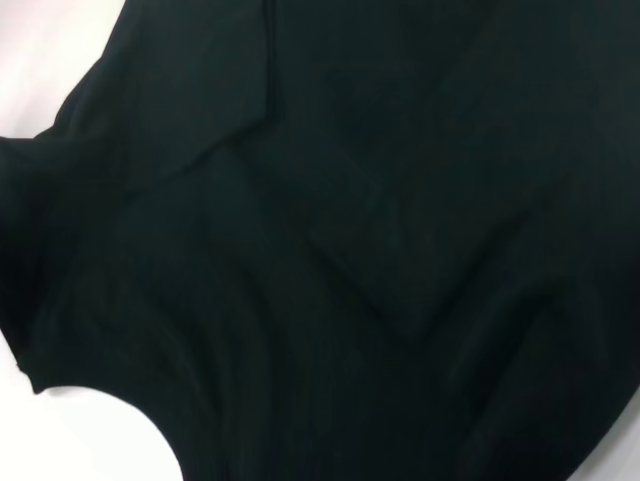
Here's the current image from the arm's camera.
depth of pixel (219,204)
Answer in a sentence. It's about 13.9 inches away.
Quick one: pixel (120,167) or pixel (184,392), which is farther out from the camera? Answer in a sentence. The more distant is pixel (120,167).
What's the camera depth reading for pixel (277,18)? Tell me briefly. Somewhere near 14.5 inches.
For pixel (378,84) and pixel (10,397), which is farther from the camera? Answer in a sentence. That's pixel (10,397).
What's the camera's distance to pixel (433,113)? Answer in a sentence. That's 11.4 inches.
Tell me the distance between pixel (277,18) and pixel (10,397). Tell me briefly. Best guess: 11.7 inches.
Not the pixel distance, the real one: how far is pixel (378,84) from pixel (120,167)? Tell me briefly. About 8.2 inches, straight-line.
